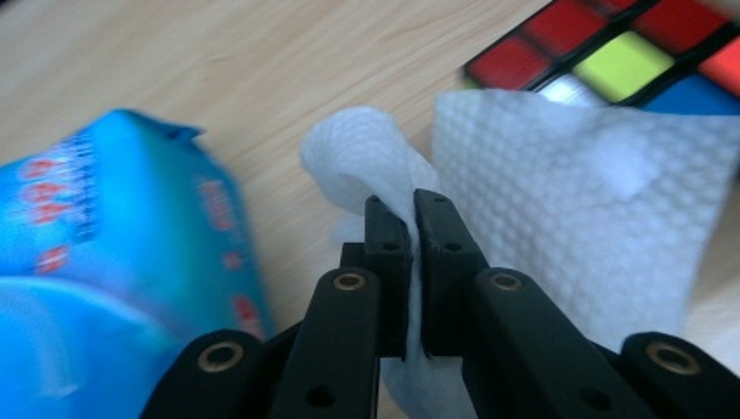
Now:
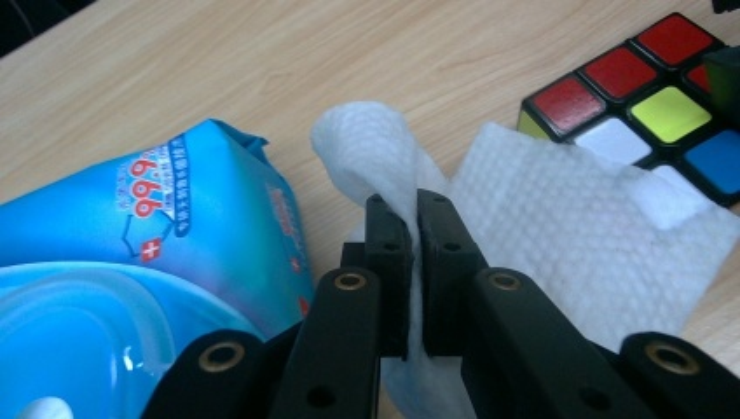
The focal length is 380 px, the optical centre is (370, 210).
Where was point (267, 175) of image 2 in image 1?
[199, 167]
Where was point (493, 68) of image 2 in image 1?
[441, 32]
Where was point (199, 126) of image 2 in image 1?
[107, 118]
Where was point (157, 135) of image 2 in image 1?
hidden
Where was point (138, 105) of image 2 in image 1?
[72, 104]
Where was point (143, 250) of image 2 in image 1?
[45, 260]
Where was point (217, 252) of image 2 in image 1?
[128, 255]
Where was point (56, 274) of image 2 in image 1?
out of view
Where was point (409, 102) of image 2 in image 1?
[355, 75]
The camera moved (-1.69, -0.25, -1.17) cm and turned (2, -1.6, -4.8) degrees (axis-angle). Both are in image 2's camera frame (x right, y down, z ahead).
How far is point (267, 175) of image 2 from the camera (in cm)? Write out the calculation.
Match in image 1: (199, 167)
Lens distortion: small
With the camera's turn undone = (199, 167) rotated by (-2, 1.6, 4.8) degrees = (216, 167)
Parallax in x = 216 - 267 = -51 px
Pixels from centre = 216 - 370 = -154 px
Depth = (focal length * move right - pixels from centre * move ahead) / parallax = (380 * (-1.69) - (-154) * (-1.17)) / (-51) = (-642.2 - 180.18) / (-51) = -822.38 / (-51) = 16.1 cm
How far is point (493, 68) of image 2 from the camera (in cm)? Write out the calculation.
Match in image 1: (441, 32)
Lens distortion: small
With the camera's turn undone = (441, 32) rotated by (-2, 1.6, 4.8) degrees = (465, 54)
Parallax in x = 465 - 493 = -28 px
Pixels from centre = 465 - 370 = 95 px
Depth = (focal length * move right - pixels from centre * move ahead) / parallax = (380 * (-1.69) - 95 * (-1.17)) / (-28) = (-642.2 - (-111.15)) / (-28) = -531.05 / (-28) = 19.0 cm
